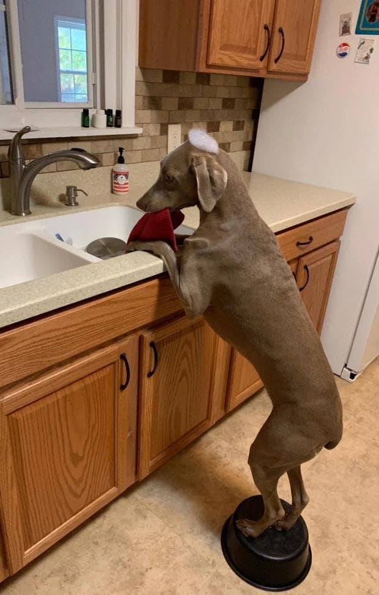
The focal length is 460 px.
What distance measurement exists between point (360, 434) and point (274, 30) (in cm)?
171

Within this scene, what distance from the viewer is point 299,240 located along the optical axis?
5.94 ft

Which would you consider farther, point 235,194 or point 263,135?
point 263,135

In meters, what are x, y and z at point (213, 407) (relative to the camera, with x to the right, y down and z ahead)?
(0.09, 0.42, 1.76)

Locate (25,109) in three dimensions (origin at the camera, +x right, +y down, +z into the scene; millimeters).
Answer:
(-565, -649, 1601)

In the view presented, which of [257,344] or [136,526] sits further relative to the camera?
[136,526]

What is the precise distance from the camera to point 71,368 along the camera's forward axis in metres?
1.12

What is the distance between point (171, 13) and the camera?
1.62 m

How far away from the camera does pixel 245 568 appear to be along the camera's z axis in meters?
1.40

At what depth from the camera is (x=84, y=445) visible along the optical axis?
1268 millimetres

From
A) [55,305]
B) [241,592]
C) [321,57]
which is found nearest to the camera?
[55,305]

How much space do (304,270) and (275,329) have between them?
0.88m

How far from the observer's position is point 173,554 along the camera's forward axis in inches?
57.6

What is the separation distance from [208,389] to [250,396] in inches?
19.2

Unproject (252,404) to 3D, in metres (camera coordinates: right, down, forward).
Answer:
(0.30, 0.50, 2.17)

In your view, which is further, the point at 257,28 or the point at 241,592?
the point at 257,28

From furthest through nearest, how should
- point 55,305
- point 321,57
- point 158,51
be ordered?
point 321,57 > point 158,51 > point 55,305

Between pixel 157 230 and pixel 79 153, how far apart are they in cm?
42

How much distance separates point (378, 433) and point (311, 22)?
1797mm

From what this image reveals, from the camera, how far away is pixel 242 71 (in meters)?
1.78

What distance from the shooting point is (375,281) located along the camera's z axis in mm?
2143

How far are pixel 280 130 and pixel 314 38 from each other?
1.33 feet

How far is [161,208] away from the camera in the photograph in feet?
3.77
